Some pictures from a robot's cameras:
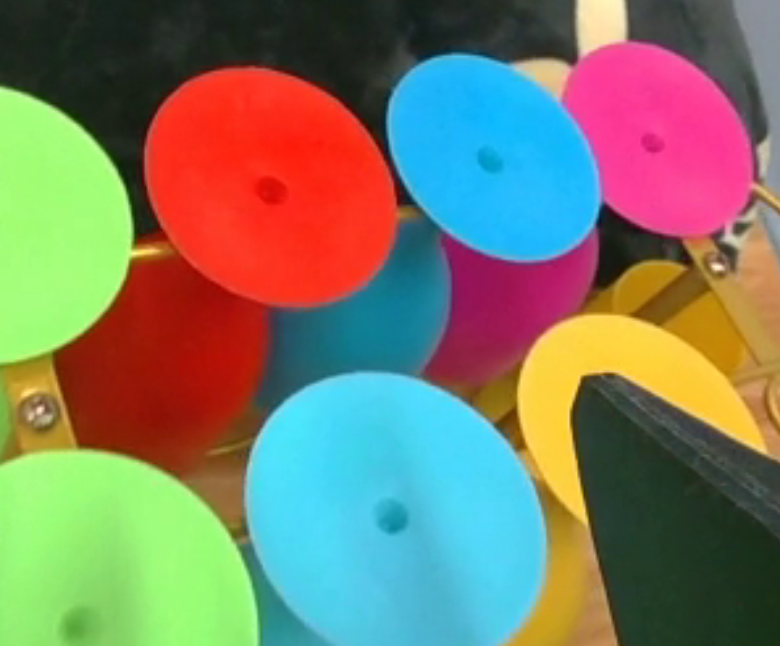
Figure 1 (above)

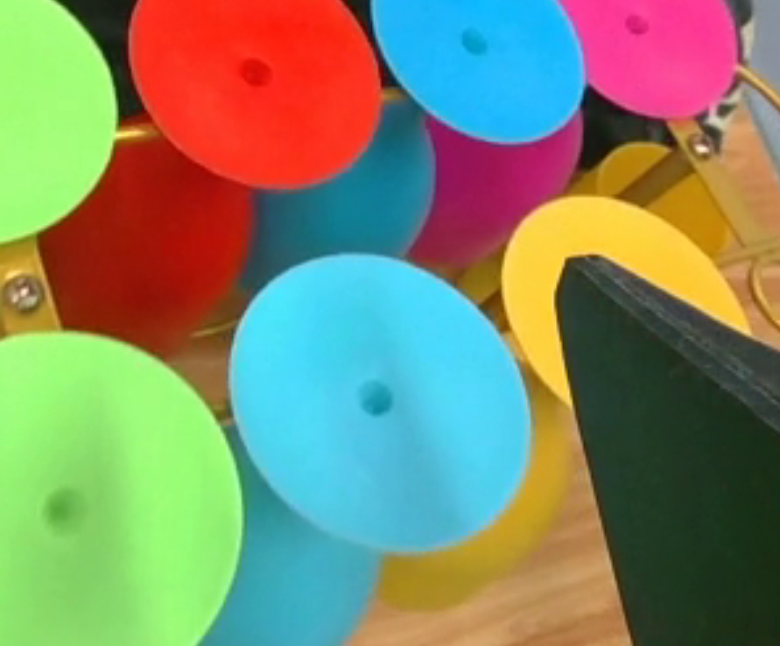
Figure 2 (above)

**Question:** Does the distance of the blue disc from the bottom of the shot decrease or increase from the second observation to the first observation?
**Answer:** Decrease.

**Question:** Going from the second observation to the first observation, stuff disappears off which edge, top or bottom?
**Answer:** Bottom.

